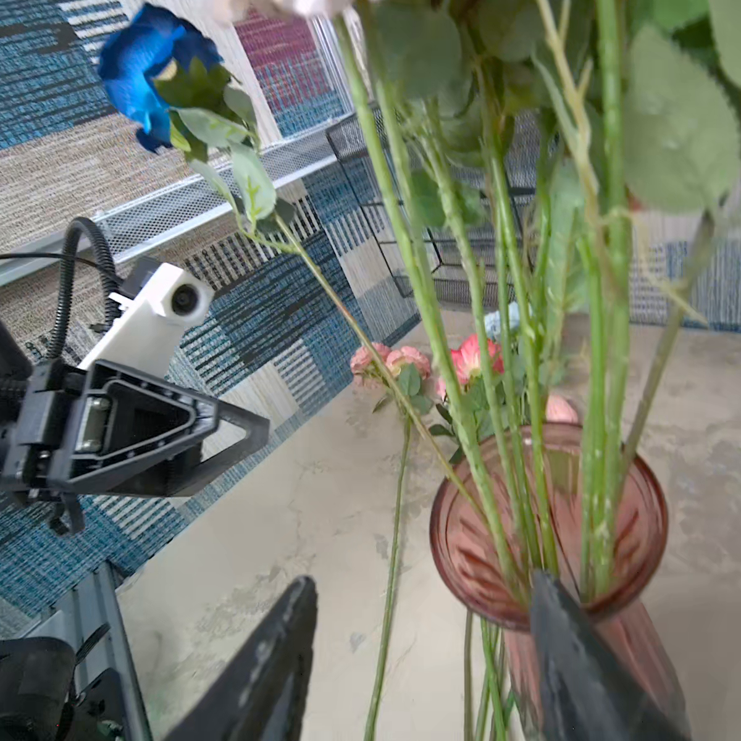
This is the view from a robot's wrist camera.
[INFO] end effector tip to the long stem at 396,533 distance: 40.8 centimetres.
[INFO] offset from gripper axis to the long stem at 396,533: 3.6 centimetres left; 28.7 centimetres down.
